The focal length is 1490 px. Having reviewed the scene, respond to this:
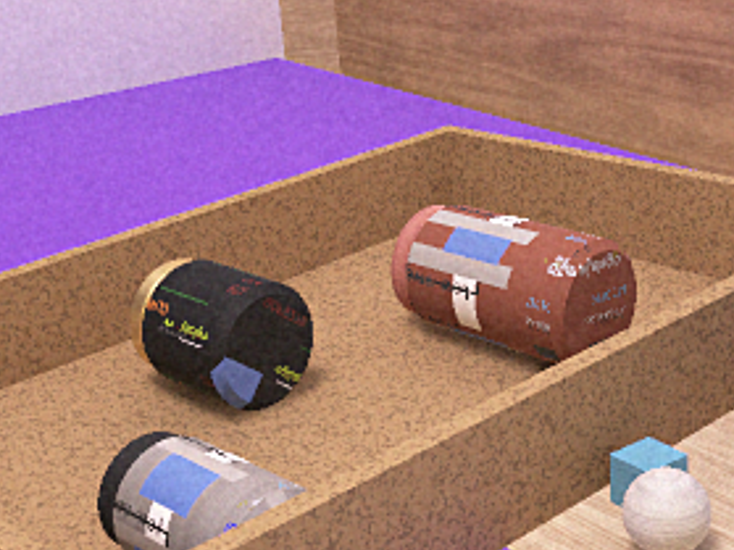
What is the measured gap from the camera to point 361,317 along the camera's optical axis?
103.9cm

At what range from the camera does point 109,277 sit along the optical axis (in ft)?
3.33

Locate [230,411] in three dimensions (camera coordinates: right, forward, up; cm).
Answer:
(-8.4, 91.1, -8.4)

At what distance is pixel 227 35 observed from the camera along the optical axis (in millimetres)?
1861

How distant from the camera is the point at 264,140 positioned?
1.52m

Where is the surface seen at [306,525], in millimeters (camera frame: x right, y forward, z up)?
(-26, 641, -108)

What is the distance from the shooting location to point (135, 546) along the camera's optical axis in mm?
708

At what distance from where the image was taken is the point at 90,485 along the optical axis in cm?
83.5

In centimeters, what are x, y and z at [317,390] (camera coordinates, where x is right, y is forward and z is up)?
(-3.1, 92.9, -7.2)

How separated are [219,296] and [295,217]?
9.47 inches

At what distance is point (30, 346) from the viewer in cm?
98.2

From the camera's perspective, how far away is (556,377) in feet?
2.45

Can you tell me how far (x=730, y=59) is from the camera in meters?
1.38
